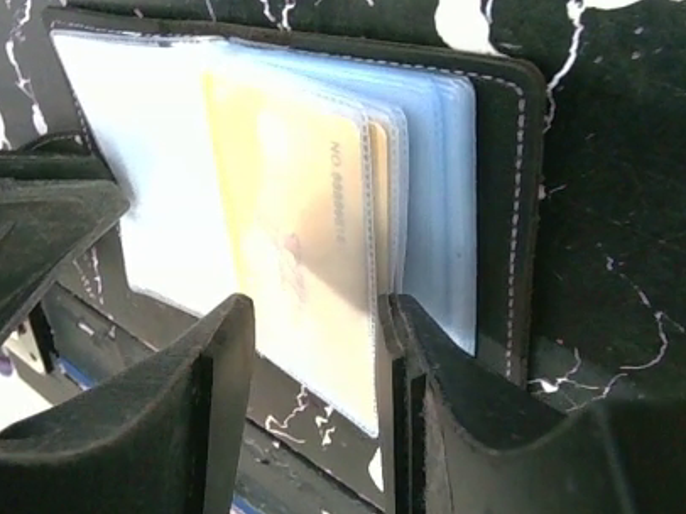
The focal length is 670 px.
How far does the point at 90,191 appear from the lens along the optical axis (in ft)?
0.660

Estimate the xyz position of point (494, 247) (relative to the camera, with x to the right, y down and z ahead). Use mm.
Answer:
(31, -2, 135)

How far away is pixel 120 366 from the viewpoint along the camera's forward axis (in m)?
0.322

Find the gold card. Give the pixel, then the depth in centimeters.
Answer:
(298, 215), 16.1 centimeters

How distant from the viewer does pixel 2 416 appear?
1.717 ft

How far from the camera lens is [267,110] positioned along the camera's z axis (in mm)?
150

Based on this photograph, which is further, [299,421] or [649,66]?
[299,421]

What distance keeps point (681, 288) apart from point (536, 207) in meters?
0.031

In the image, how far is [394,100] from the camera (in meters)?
0.128

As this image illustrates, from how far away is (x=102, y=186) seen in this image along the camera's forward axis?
204 millimetres

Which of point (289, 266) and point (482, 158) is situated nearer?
point (482, 158)

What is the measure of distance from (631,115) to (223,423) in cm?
8.9

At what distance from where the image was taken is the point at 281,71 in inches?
5.75

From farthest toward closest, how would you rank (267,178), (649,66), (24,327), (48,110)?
(24,327)
(48,110)
(267,178)
(649,66)

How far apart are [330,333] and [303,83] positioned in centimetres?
6.8

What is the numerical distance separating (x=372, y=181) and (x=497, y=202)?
26 mm

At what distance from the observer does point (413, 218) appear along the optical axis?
0.139 m

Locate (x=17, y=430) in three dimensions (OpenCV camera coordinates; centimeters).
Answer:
(-3.7, 2.0, 7.7)
